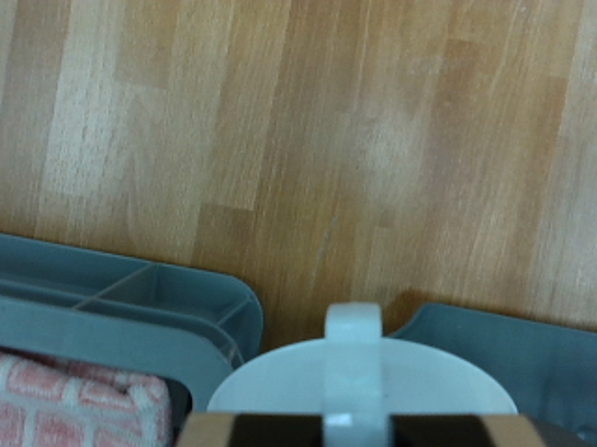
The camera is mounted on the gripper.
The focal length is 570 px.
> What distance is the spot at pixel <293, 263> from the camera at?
11.8 inches.
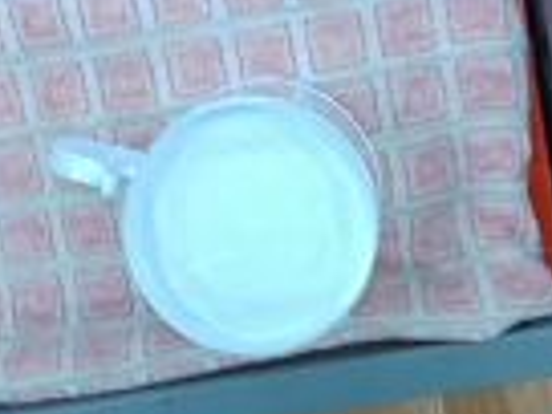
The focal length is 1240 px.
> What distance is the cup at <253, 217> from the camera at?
12.6 inches.
